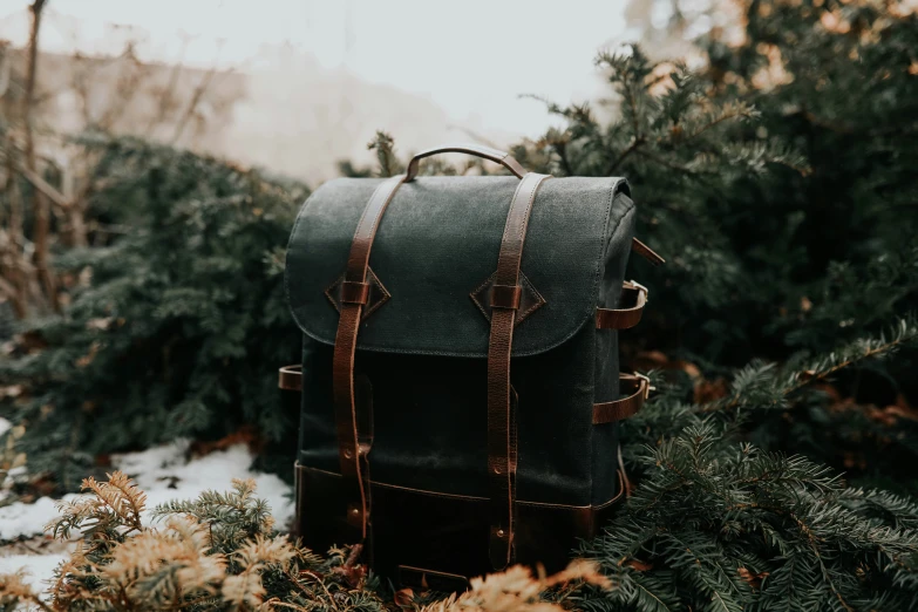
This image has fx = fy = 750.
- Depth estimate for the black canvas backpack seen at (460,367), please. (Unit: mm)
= 714
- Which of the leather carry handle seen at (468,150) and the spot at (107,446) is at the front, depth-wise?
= leather carry handle seen at (468,150)
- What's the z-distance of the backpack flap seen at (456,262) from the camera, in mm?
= 708
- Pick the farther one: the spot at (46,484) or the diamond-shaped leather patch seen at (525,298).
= spot at (46,484)
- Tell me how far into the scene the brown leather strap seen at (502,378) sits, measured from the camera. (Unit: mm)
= 670
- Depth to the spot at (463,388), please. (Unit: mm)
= 715
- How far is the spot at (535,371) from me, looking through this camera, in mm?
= 685
